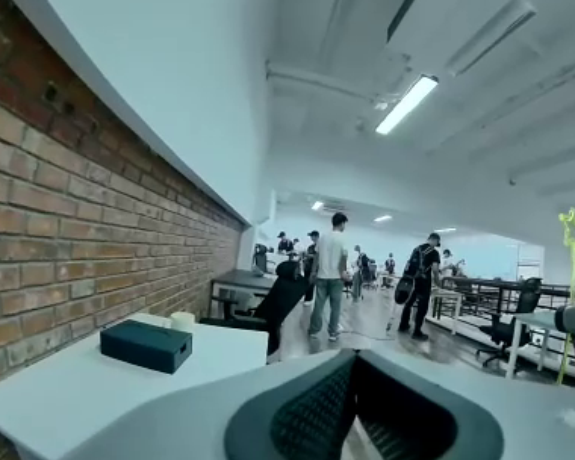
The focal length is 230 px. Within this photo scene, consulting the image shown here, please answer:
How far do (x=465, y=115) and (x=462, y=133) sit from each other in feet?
1.668

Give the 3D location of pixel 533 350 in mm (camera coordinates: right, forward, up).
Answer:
(3077, 1629, -1600)

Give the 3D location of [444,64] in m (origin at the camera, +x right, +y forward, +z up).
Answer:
(1.178, 1.349, 1.404)

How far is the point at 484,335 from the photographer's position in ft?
8.028

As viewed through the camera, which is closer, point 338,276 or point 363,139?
point 338,276

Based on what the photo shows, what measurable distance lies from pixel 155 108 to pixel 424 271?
3.423 metres

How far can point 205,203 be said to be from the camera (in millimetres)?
1759

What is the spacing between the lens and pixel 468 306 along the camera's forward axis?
11.134ft

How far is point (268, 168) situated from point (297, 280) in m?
2.350

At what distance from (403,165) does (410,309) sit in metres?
2.457

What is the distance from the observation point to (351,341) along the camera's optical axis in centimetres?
276.2

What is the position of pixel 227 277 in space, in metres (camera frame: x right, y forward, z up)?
(-0.653, 2.493, -0.506)

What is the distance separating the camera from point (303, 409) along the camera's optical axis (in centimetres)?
6.3

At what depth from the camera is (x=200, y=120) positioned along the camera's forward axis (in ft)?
3.425

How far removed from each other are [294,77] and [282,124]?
1478 millimetres

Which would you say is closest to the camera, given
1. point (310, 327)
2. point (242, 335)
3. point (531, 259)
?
point (242, 335)

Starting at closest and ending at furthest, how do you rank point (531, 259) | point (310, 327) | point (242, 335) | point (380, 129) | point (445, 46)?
point (242, 335)
point (445, 46)
point (380, 129)
point (310, 327)
point (531, 259)

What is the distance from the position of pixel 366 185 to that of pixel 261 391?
3.827m

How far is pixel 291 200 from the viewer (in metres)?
4.642

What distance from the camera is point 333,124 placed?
3.367 m

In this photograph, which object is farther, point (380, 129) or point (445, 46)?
point (380, 129)

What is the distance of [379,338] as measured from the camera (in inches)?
113.06
